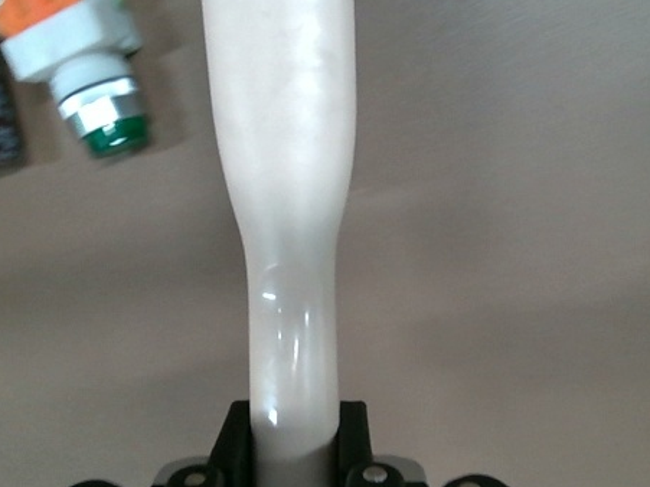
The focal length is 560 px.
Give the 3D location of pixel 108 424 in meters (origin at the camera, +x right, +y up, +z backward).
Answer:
(-0.098, -0.082, -0.256)

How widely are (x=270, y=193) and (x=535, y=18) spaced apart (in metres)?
0.121

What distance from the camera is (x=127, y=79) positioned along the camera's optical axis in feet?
0.690

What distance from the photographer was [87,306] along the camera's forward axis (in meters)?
0.244

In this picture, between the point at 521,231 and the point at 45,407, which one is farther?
the point at 45,407

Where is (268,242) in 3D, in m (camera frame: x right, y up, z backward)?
(-0.014, 0.000, -0.143)

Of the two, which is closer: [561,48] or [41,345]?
[561,48]

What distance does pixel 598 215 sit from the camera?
20.5 cm

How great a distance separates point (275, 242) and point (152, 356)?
0.427 feet

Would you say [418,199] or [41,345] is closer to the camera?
[418,199]

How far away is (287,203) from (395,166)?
0.266 feet

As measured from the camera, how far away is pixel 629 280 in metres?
0.209

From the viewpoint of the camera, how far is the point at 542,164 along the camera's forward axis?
203mm

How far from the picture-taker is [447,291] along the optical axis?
220 mm

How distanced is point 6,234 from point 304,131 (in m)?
0.170

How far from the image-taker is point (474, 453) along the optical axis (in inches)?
9.21

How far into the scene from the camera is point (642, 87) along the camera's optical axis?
7.57 inches

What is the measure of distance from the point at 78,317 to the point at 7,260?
0.130 feet

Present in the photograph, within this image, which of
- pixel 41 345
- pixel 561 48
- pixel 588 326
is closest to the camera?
pixel 561 48

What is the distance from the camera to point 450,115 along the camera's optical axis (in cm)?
20.4

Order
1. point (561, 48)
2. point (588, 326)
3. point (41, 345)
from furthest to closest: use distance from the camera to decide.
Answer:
point (41, 345) → point (588, 326) → point (561, 48)

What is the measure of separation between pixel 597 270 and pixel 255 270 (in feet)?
0.449

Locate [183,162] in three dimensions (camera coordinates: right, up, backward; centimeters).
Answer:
(-5.6, 3.3, -22.3)
